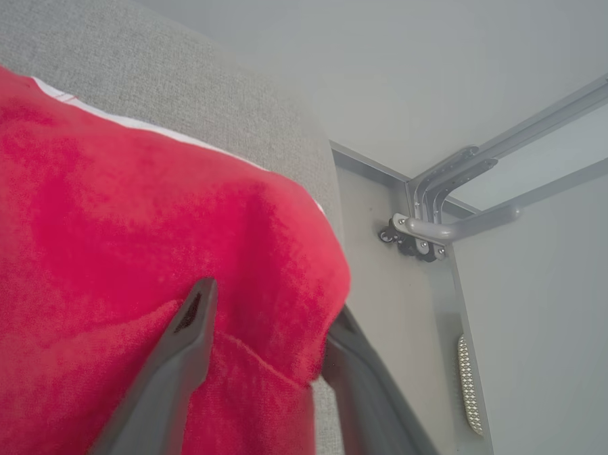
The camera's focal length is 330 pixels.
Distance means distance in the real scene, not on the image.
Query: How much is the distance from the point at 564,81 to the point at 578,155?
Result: about 0.192 m
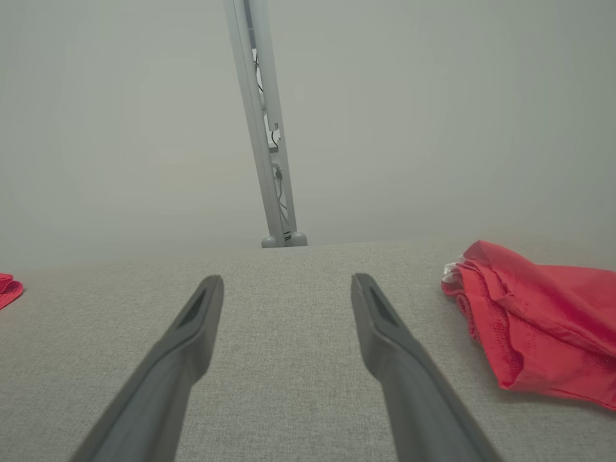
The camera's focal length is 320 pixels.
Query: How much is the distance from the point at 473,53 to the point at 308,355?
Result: about 0.640 m
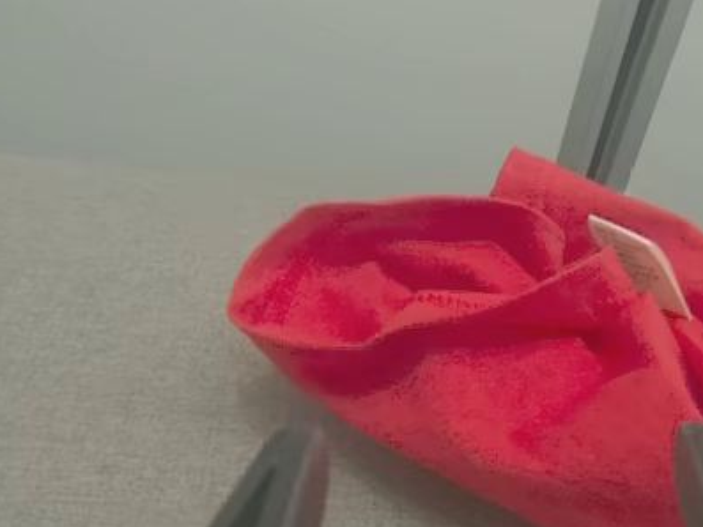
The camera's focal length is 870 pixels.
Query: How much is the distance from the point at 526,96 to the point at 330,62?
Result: about 0.147 m
